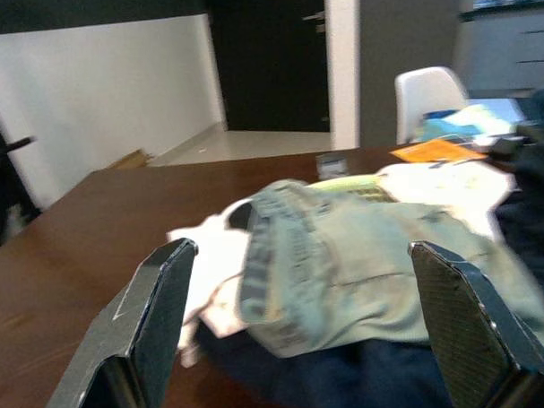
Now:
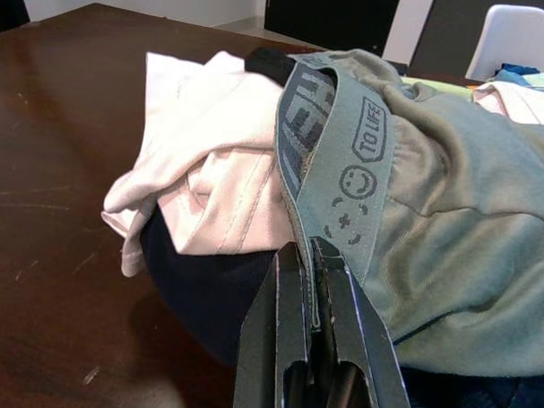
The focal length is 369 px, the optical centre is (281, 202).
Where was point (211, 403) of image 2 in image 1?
out of view
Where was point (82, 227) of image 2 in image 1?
hidden
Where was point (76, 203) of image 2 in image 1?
hidden
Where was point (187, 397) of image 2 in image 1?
out of view
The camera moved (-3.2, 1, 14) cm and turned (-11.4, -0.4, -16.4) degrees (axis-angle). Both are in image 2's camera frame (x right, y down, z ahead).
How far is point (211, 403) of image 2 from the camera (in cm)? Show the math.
In image 1: out of view, so can't triangulate
Depth ~ 19.5 cm
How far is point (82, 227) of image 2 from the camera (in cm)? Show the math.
In image 1: hidden, so can't triangulate
Depth ~ 28.1 cm
